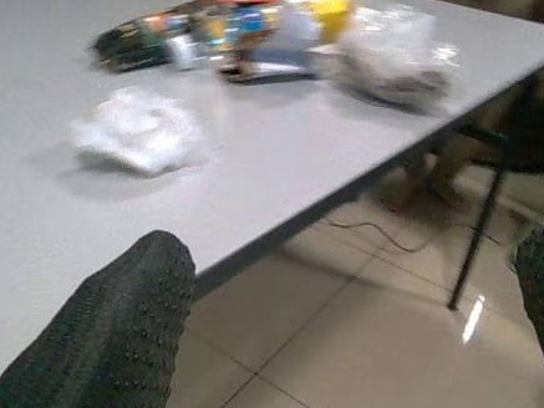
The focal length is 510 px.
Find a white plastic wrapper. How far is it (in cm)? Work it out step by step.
Position in the image: (140, 129)
Endpoints: (129, 167), (151, 90)
Size in the image = sqrt((151 - 129)^2 + (167 - 90)^2) = 80 px
True size: about 4.9 cm
Depth = focal length * true size / size in the image = 510 * 4.9 / 80 = 31.2 cm
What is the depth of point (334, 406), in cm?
99.8
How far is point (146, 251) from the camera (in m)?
0.087
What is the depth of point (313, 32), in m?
0.454
